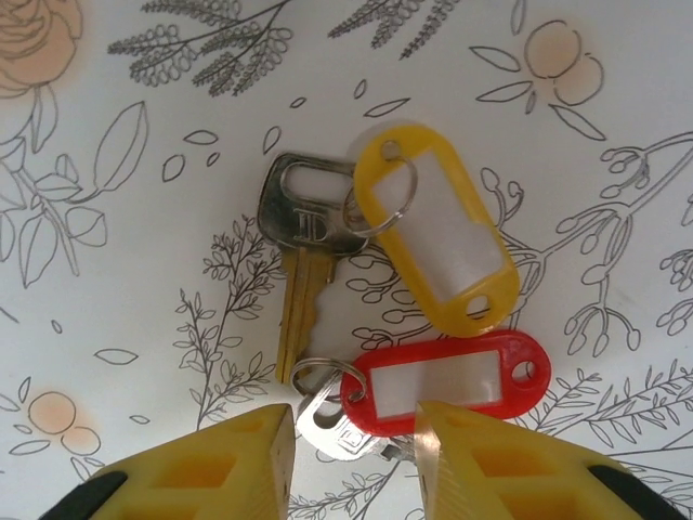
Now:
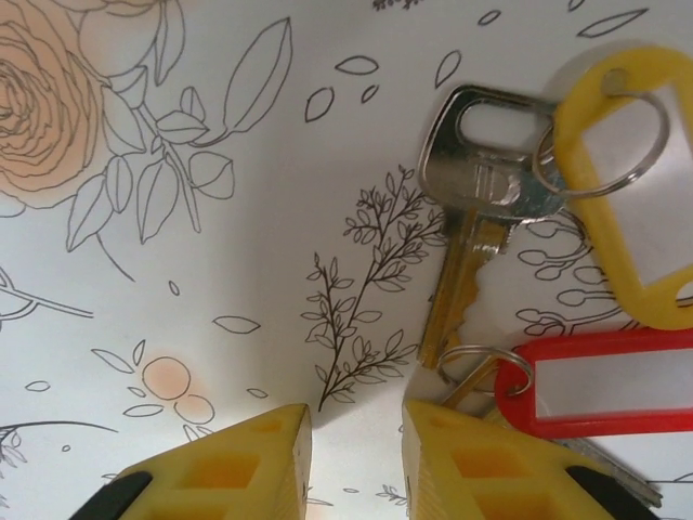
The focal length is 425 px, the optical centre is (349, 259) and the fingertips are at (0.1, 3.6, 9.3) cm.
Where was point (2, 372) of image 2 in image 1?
out of view
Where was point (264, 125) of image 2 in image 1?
[129, 184]
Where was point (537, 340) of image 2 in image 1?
[370, 352]
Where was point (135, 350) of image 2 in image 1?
[21, 387]
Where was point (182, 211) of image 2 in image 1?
[61, 258]
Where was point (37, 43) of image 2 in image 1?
out of view
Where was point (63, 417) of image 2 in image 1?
out of view
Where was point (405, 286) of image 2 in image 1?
[259, 314]
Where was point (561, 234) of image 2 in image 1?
[377, 265]
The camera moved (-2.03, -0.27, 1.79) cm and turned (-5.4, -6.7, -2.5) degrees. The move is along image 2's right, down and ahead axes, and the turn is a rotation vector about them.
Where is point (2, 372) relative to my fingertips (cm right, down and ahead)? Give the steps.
Same point in image 1: out of view, so can't triangulate
Estimated depth ≈ 10.3 cm
Right of the camera = (x − centre x) × depth / focal length = (2 − 349) × 10.3 / 425 = -8.4 cm
Down from the camera = (y − centre y) × depth / focal length = (372 − 259) × 10.3 / 425 = 2.7 cm
Offset = (right, down, depth) − fingertips = (-8.4, 2.7, 10.3) − (0.1, 3.6, 9.3) = (-8.5, -0.9, 1.0) cm
Is that point where the fingertips would close? no
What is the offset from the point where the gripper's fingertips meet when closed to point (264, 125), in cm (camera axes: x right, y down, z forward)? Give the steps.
Same point in image 1: (129, 184)
Lens distortion: small
With the camera's turn undone = (129, 184) rotated by (5.4, 6.7, 2.5) degrees = (189, 139)
Parallax in x = 189 − 264 = -75 px
Pixels from centre = 189 − 349 = -160 px
Depth = (focal length × move right − pixels from centre × move ahead) / parallax = (425 × (-2.03) − (-160) × 1.79) / (-75) = (-862.75 − (-286.4)) / (-75) = -576.35 / (-75) = 7.7 cm
Right of the camera = (x − centre x) × depth / focal length = (264 − 349) × 7.7 / 425 = -1.5 cm
Down from the camera = (y − centre y) × depth / focal length = (125 − 259) × 7.7 / 425 = -2.4 cm
Offset = (right, down, depth) − fingertips = (-1.5, -2.4, 7.7) − (0.1, 3.6, 9.3) = (-1.6, -6.0, -1.6) cm
Is that point where the fingertips would close? no
